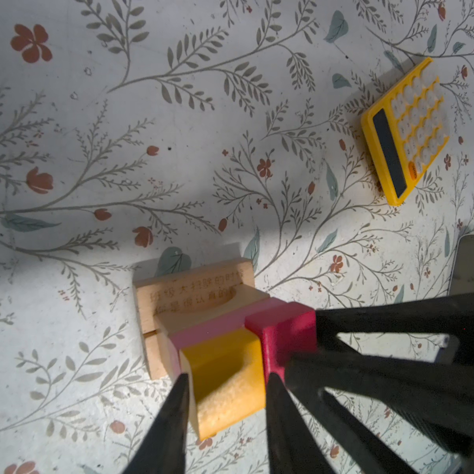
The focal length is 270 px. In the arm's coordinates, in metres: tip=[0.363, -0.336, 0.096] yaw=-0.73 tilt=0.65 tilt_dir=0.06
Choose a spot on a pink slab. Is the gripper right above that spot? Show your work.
Pink slab: pixel (283, 326)
Going straight down, the gripper lands at: (216, 382)
Gap right in the image ≈ 0.031 m
Gap up in the image ≈ 0.015 m
Image right, in the arm's axes = (cos(yaw), sin(yaw)) = (cos(-0.73), sin(-0.73)) = (0.745, -0.667)
Image up, in the arm's axes = (-sin(yaw), cos(yaw)) = (0.667, 0.745)
Move = gap right * image right + gap up * image up = 0.031 * (0.745, -0.667) + 0.015 * (0.667, 0.745) = (0.033, -0.010) m
Target = tip + move = (0.363, -0.336) + (0.033, -0.010) = (0.396, -0.346) m
Distance to move = sqrt(0.033^2 + (-0.010)^2) = 0.034 m
Lined up (within 0.02 m)? 0.034 >= 0.02, so no
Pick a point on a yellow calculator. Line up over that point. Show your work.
Yellow calculator: pixel (404, 124)
Going straight down, the gripper lands at: (216, 382)
Gap right in the image ≈ 0.216 m
Gap up in the image ≈ 0.142 m
Image right, in the arm's axes = (cos(yaw), sin(yaw)) = (cos(-0.73), sin(-0.73)) = (0.745, -0.667)
Image up, in the arm's axes = (-sin(yaw), cos(yaw)) = (0.667, 0.745)
Move = gap right * image right + gap up * image up = 0.216 * (0.745, -0.667) + 0.142 * (0.667, 0.745) = (0.256, -0.038) m
Target = tip + move = (0.363, -0.336) + (0.256, -0.038) = (0.619, -0.374) m
Distance to move = sqrt(0.256^2 + (-0.038)^2) = 0.259 m
Lined up to begin with (within 0.02 m)? 0.259 >= 0.02, so no
